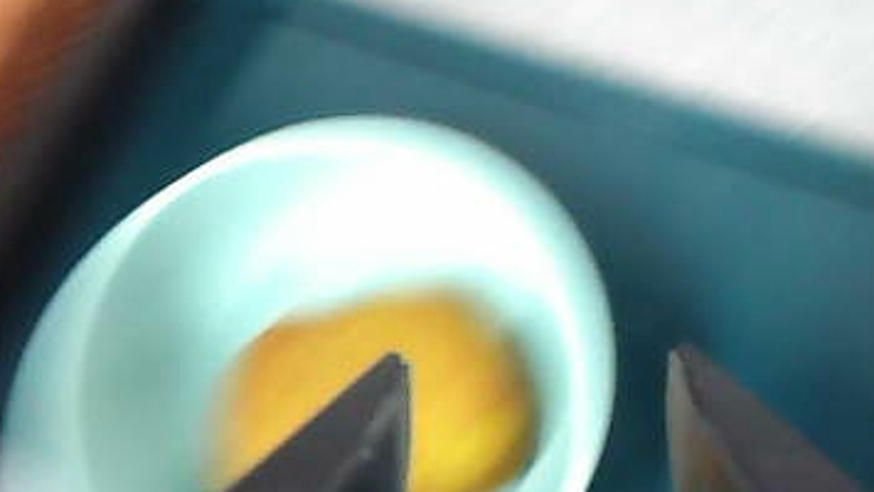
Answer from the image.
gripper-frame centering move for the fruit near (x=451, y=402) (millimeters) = left 19 and down 73
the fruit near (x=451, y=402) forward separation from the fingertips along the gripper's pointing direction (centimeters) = 10.1
